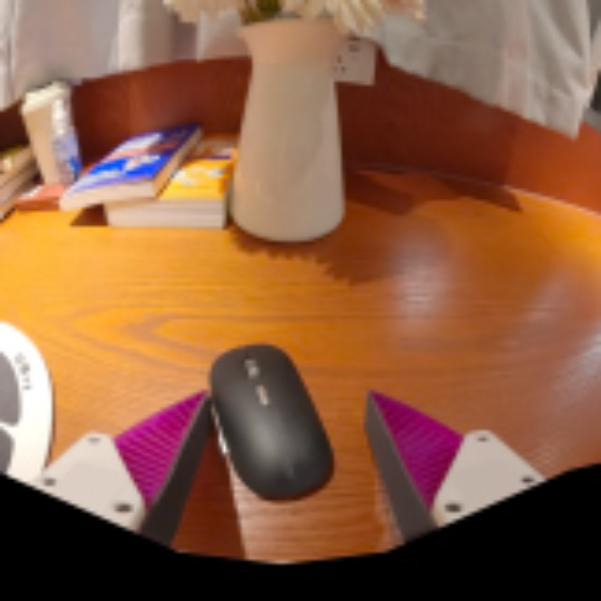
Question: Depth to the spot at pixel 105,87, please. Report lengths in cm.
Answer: 37.8

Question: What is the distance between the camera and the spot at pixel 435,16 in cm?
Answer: 25.5

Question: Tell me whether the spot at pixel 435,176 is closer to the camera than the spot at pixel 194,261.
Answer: no

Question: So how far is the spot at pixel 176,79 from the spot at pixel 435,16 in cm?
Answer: 39.6

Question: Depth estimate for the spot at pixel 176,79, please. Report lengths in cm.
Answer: 39.2

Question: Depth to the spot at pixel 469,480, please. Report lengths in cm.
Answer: 7.7

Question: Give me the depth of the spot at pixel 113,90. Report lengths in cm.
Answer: 38.5

